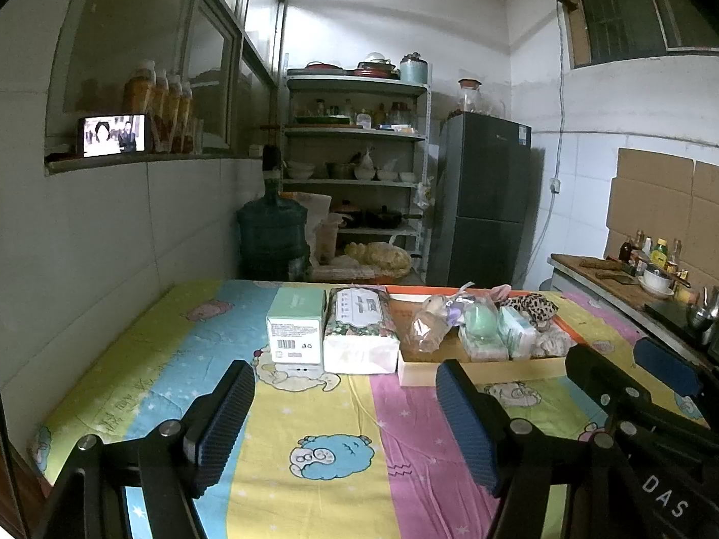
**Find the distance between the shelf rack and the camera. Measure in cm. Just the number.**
192.8

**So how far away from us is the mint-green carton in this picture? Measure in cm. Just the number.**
35.7

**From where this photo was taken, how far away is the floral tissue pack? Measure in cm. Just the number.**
34.3

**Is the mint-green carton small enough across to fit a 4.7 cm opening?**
No

